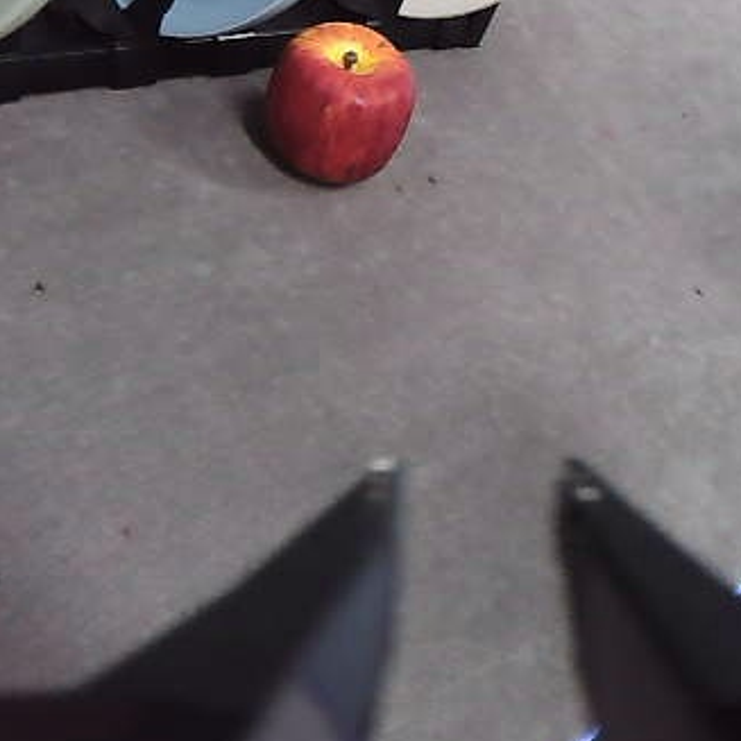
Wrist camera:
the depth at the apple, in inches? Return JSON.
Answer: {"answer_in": 18.4}
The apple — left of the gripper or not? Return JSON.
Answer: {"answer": true}
